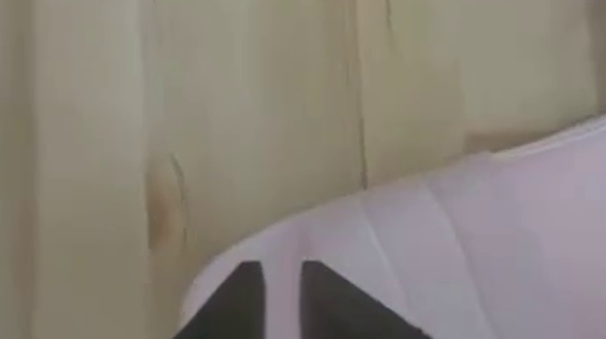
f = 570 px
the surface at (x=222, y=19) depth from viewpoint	9.0 inches
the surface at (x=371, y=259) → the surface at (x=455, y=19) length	4.6 inches
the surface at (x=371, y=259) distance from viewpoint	8.0 inches
